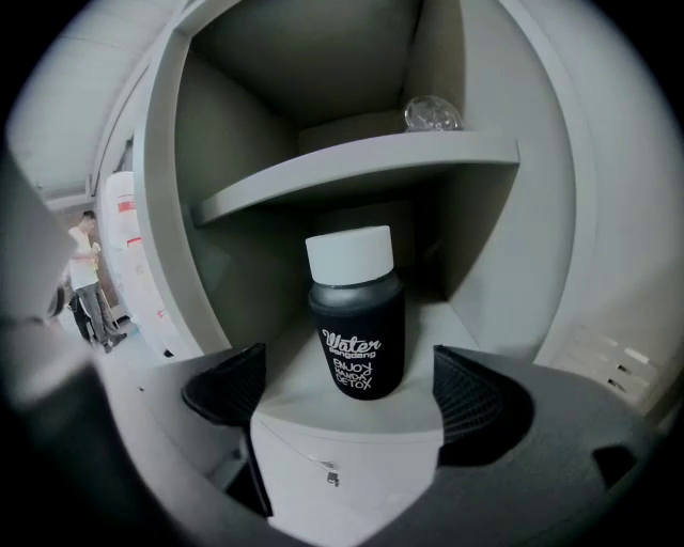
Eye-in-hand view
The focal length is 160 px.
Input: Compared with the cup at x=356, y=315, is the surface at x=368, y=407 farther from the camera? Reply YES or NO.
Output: YES.
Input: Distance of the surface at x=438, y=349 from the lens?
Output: 7.0 cm.
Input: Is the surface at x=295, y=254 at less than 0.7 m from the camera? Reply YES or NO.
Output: YES.
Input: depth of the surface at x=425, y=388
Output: 13.3 cm.
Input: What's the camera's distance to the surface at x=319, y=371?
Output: 17.6 cm.
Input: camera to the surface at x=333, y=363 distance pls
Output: 12.8 cm.
